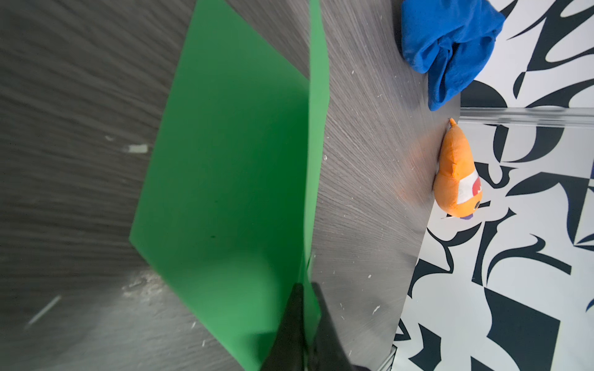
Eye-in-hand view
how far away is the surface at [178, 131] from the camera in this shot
8.6cm
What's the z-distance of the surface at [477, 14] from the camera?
20.6cm
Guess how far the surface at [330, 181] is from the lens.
18.1cm
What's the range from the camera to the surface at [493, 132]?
65.1cm
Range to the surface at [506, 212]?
57.5cm
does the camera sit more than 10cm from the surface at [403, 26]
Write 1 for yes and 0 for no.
1
